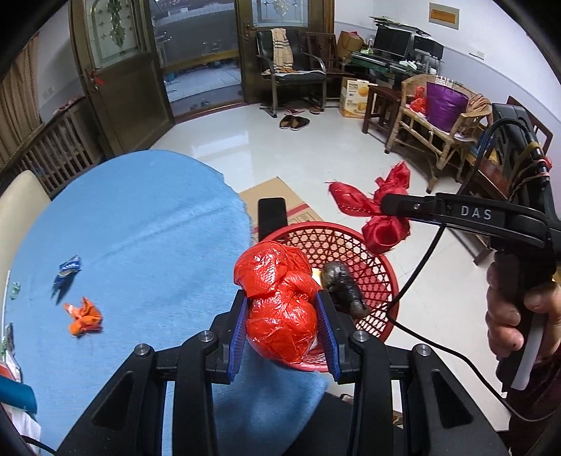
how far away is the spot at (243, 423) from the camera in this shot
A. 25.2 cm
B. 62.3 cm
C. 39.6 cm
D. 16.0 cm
D.

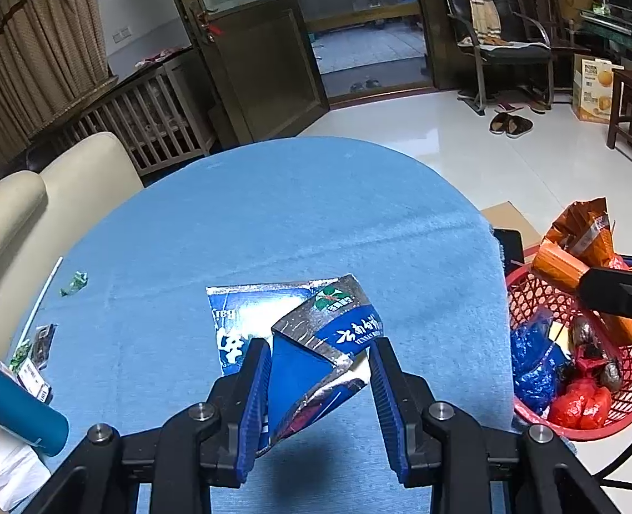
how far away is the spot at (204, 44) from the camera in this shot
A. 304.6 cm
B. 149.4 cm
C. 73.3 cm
B.

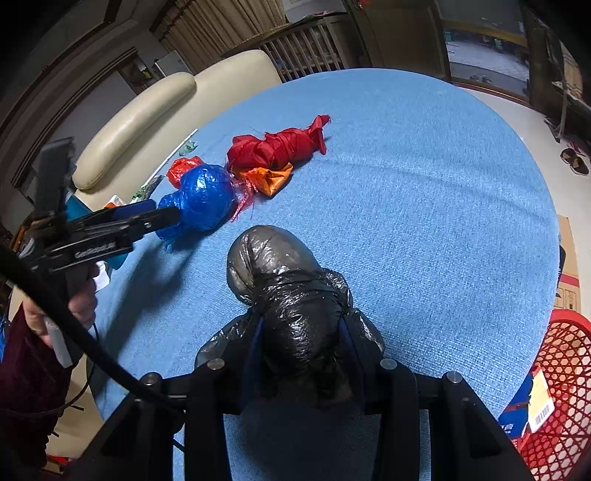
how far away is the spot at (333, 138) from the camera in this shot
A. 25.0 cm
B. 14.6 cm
A.

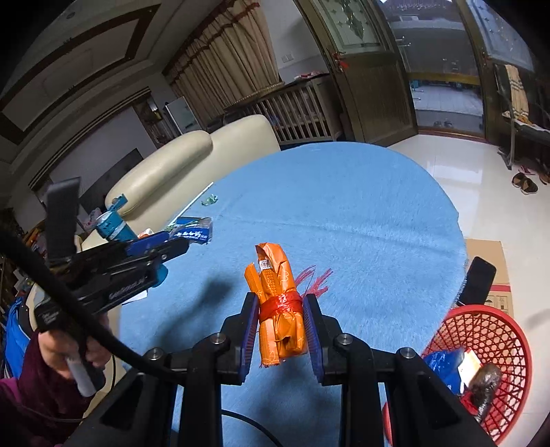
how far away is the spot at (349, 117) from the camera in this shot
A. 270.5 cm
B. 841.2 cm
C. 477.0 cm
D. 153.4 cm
D.

